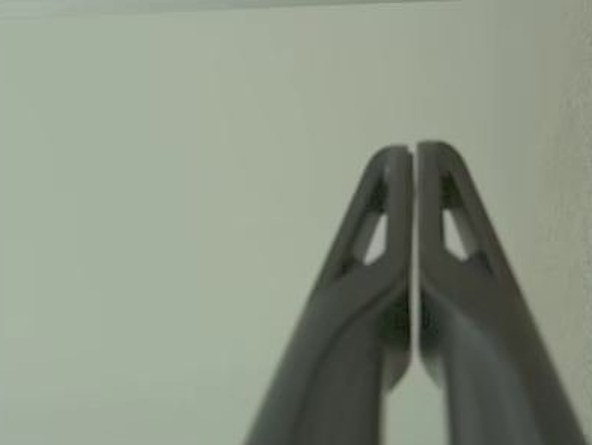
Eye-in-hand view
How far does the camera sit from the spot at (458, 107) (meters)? about 0.837 meters
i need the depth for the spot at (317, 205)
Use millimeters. about 938 millimeters
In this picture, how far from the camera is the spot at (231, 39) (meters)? about 0.791 meters
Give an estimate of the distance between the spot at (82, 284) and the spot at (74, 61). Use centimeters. about 33.3 centimeters
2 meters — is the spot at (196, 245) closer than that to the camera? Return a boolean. true
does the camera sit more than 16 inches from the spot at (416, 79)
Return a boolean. true
